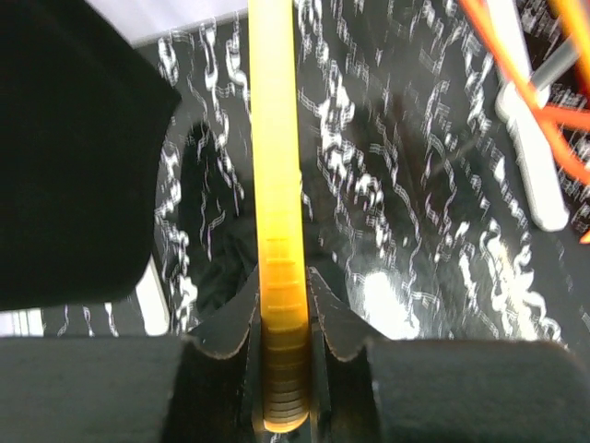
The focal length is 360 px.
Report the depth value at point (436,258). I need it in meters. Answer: Roughly 0.50 meters.
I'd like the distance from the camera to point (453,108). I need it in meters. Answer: Roughly 0.53 meters.
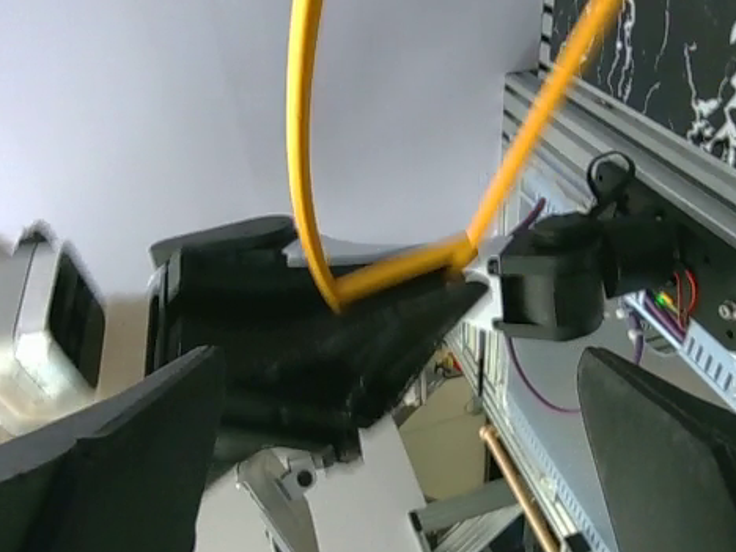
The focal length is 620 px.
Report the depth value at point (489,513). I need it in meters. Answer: Roughly 2.44 meters.
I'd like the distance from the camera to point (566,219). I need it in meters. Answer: Roughly 0.44 meters.
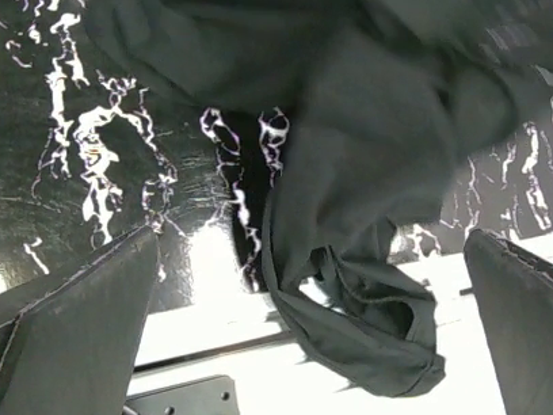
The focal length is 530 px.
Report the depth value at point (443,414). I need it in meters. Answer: Roughly 0.47 meters.
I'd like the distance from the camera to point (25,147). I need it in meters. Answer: Roughly 0.39 meters.
